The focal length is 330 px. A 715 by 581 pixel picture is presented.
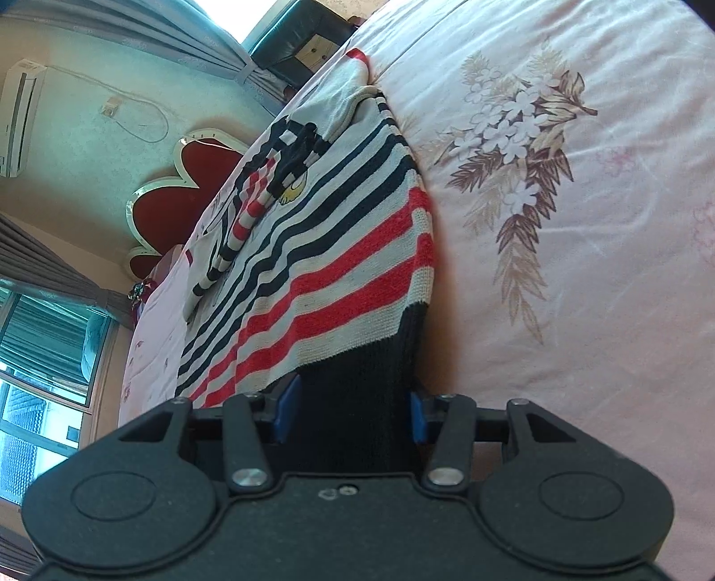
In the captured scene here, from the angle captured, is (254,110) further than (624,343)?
Yes

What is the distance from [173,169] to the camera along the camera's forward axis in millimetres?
1764

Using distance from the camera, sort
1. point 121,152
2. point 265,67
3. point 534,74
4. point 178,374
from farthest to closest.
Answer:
1. point 121,152
2. point 265,67
3. point 178,374
4. point 534,74

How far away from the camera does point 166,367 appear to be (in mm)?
574

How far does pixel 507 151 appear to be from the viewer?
153 mm

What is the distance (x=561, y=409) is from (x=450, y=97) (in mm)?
217

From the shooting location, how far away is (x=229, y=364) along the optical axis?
1.033 feet

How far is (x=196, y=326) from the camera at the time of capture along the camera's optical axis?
1.519ft

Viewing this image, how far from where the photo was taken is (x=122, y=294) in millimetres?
2114

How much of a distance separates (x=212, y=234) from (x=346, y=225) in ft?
1.331

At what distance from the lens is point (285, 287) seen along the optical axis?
269 mm

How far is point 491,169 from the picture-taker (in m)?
0.158

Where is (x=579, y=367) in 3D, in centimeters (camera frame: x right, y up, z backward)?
(8.3, -2.3, -9.9)

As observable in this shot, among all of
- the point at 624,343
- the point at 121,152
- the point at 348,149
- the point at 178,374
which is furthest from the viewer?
the point at 121,152

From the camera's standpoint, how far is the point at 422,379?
149mm

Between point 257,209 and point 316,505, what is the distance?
1.264 feet

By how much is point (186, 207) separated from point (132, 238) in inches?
24.93

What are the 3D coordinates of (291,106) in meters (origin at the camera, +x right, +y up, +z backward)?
(-0.110, 0.367, -0.534)

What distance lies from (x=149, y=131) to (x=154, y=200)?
47.9 cm

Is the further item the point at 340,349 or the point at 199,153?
the point at 199,153

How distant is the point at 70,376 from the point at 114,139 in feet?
8.786

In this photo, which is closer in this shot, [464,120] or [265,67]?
[464,120]

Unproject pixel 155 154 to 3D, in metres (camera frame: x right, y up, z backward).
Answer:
(-1.211, 0.926, -1.655)
